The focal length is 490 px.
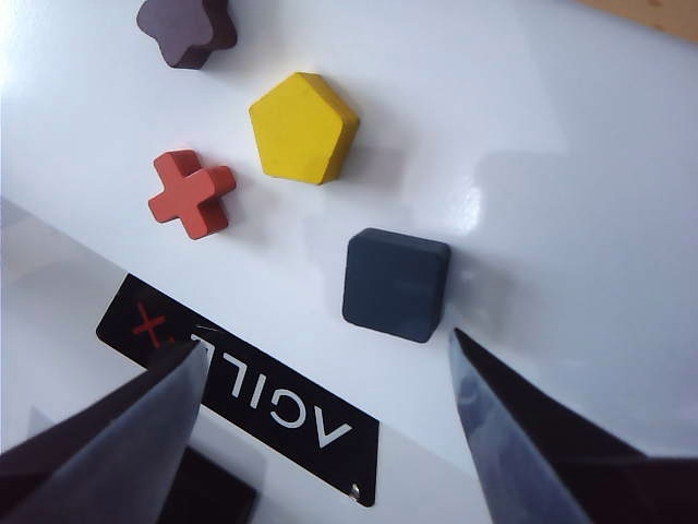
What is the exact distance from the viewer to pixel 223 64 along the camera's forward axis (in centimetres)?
17.6

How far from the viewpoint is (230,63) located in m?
0.175

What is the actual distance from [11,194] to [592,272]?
0.258 metres

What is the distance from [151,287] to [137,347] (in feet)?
0.144

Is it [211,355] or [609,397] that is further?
[211,355]

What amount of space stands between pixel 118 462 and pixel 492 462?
6.5cm

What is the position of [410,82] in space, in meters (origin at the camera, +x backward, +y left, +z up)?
(-0.153, -0.017, 0.055)

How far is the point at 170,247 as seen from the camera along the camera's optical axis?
0.694 feet

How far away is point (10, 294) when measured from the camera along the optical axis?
33.1 centimetres

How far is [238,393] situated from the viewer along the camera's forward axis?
0.280 meters

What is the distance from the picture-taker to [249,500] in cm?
29.6

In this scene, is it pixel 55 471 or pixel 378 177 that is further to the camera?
pixel 378 177

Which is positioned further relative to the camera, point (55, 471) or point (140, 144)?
point (140, 144)

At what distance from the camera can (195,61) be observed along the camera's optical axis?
175mm

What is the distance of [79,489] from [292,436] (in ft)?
0.698

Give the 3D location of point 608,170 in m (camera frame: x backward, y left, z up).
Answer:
(-0.139, -0.070, 0.025)

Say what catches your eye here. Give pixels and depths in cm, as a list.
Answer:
- cube (395, 284): 16.0 cm

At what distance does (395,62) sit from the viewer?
15.3 cm
